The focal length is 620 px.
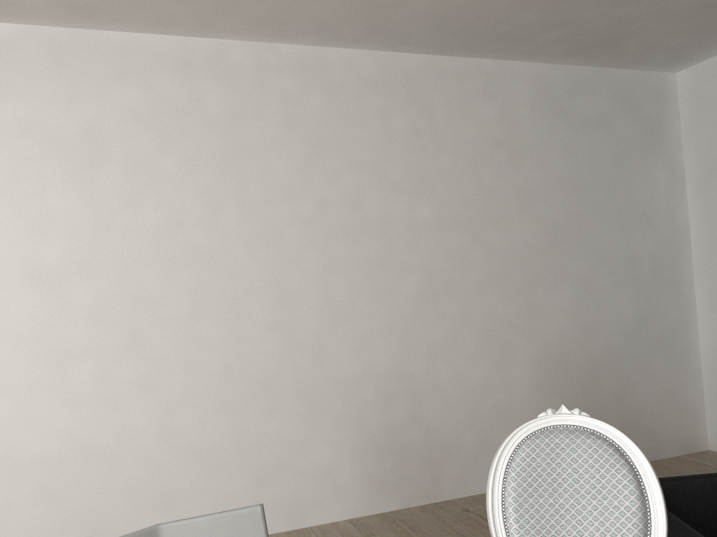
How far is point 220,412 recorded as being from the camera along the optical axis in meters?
2.89

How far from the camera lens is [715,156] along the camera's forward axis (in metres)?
3.70

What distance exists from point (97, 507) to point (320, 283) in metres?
1.40

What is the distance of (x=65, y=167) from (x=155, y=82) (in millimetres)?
563

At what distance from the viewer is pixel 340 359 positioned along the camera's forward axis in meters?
3.09

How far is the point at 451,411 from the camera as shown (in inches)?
129

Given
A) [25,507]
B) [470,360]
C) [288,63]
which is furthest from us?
[470,360]

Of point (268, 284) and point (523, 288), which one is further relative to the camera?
point (523, 288)

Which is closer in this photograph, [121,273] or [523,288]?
[121,273]

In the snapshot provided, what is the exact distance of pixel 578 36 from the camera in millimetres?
3233

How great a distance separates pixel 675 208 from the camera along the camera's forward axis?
12.7 ft

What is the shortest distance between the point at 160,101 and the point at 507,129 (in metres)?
1.86

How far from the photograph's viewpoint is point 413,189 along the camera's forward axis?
3.28 m

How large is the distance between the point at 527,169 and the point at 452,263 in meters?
0.73

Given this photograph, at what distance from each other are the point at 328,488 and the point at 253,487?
1.21ft

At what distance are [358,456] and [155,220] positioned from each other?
4.94 ft

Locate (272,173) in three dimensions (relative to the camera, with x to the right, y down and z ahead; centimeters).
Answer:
(-42, -47, 303)

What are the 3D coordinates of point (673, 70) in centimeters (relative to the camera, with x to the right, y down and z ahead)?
(197, -124, 388)

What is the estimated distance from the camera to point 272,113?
10.0 ft

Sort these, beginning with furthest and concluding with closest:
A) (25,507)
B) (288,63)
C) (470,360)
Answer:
(470,360) → (288,63) → (25,507)

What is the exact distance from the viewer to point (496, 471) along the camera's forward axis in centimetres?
136

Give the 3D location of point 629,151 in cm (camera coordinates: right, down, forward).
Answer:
(165, -71, 377)

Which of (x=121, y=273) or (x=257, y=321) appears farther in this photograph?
(x=257, y=321)
